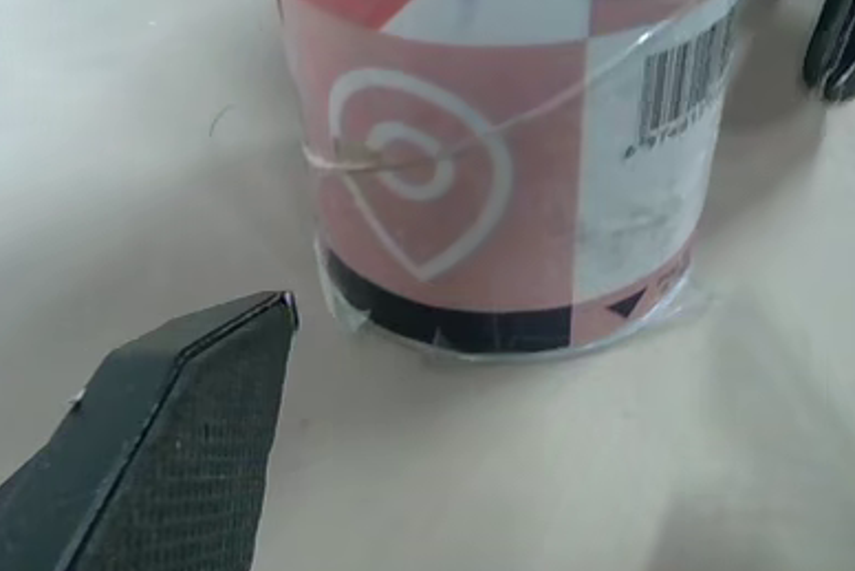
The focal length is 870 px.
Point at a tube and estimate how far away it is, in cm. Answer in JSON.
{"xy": [521, 20], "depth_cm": 8.8}
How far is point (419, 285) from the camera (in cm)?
11.5
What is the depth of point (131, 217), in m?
0.150
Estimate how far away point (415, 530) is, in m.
0.106
